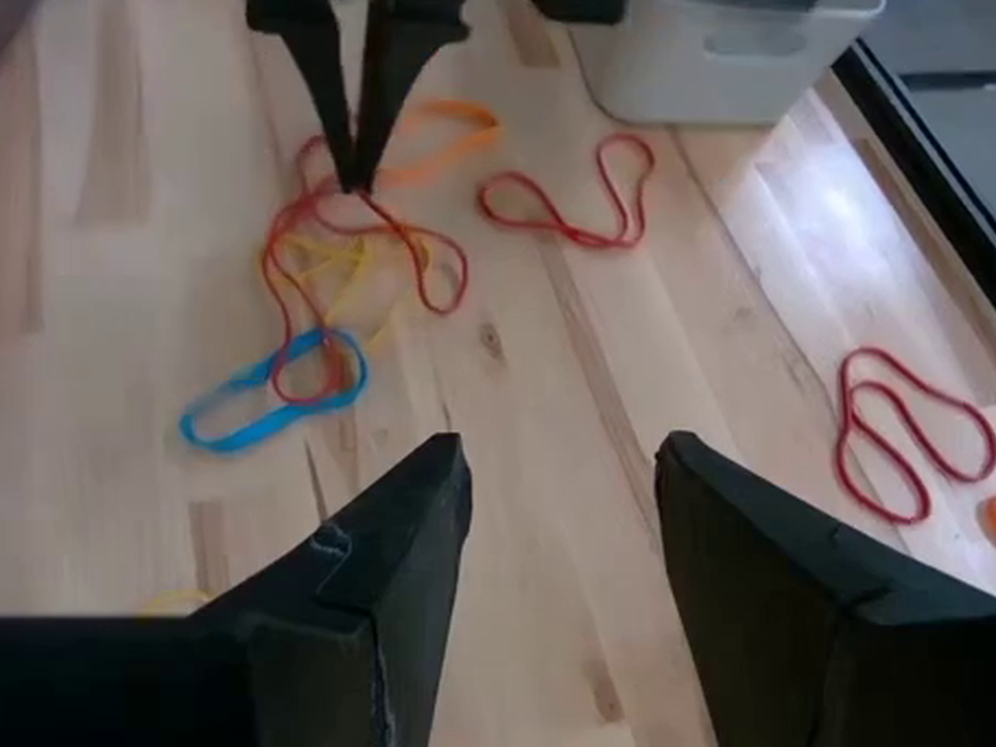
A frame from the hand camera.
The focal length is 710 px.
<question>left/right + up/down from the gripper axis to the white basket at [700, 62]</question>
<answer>88 mm to the right / 65 mm up.</answer>
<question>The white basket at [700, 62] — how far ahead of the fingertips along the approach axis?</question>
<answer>Approximately 287 mm.</answer>
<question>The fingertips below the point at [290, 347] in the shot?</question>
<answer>Yes.</answer>
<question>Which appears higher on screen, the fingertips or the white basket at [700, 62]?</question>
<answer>The white basket at [700, 62].</answer>
